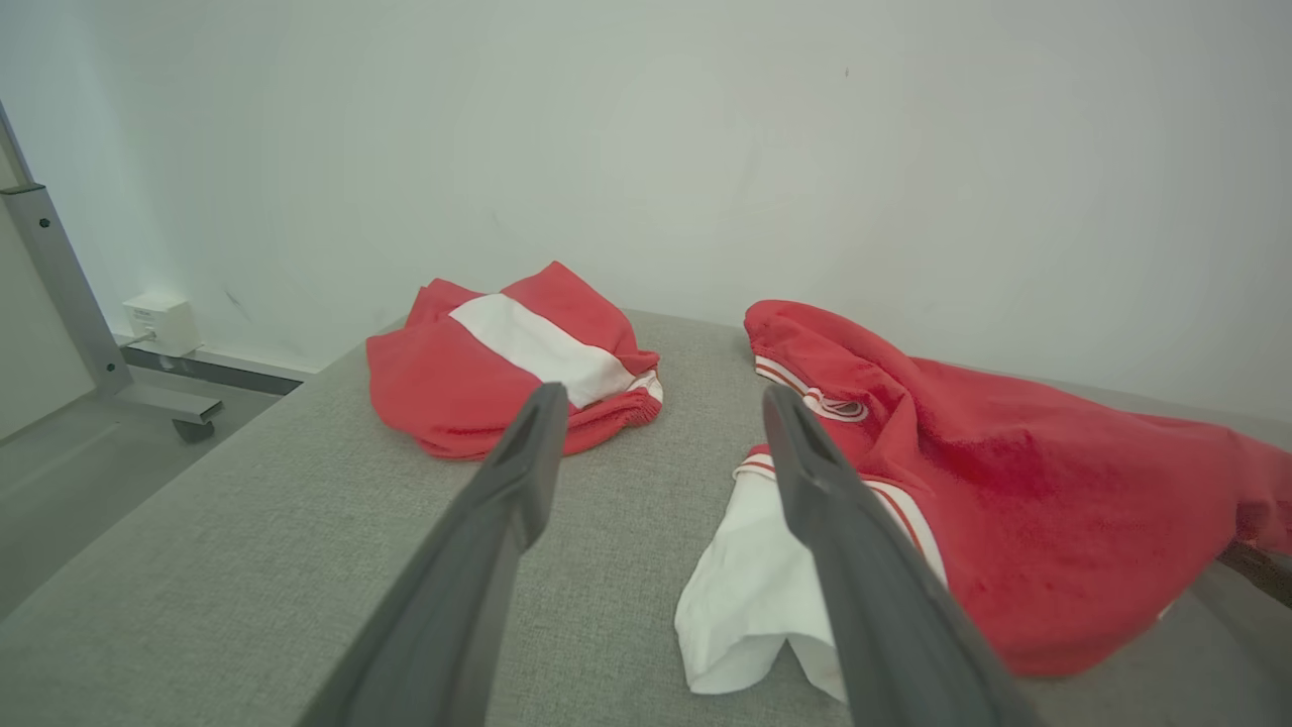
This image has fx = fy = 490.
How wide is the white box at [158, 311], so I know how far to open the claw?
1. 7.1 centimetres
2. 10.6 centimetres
2
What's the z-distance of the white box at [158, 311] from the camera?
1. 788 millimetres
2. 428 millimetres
1
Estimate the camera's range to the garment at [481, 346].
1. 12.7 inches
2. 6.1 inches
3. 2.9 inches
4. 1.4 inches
1
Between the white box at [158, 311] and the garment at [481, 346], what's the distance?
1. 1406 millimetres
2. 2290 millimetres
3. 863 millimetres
3
